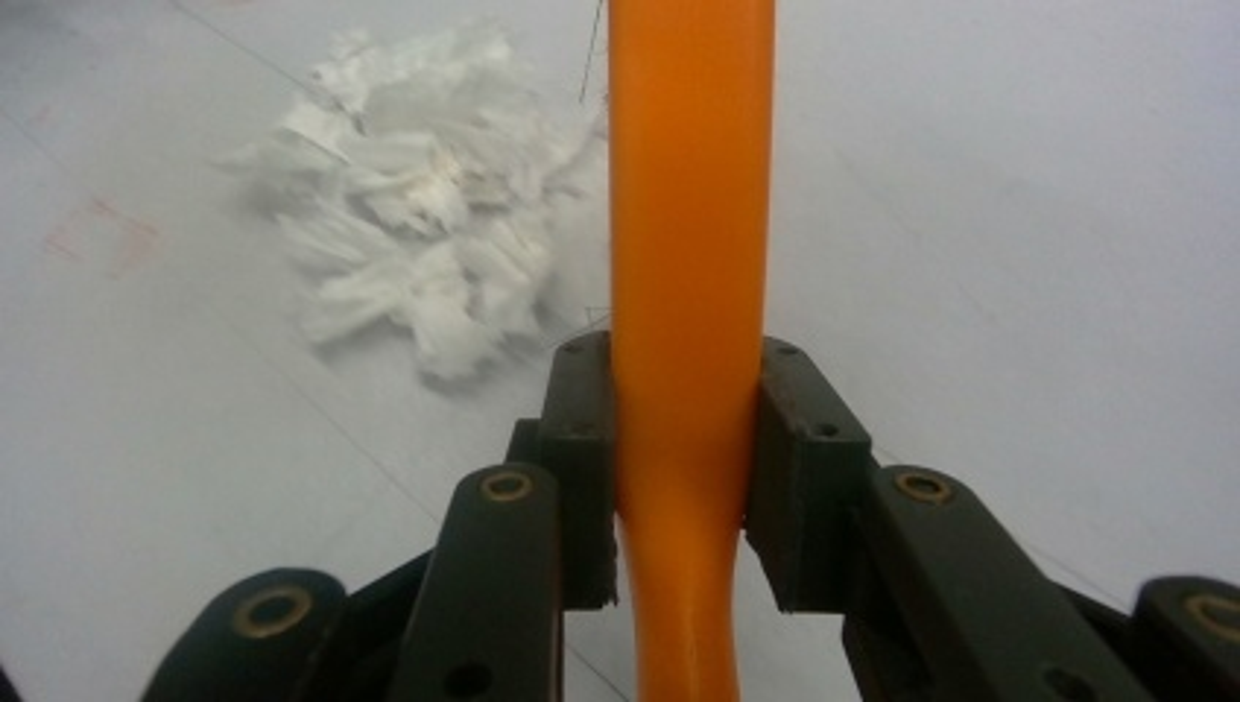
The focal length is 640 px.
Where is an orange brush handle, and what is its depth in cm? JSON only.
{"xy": [691, 45], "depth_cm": 7.9}
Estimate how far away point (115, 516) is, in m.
0.195
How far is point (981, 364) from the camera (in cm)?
18.4
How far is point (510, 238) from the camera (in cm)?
22.2
